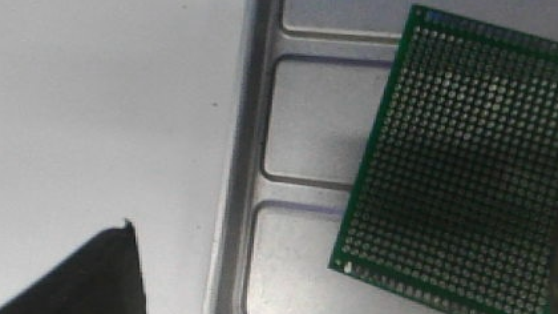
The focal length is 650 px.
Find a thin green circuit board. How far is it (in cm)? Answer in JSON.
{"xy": [489, 125], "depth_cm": 18.6}
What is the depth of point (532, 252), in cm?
17.8
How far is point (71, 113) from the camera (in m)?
0.216
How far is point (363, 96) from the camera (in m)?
0.195
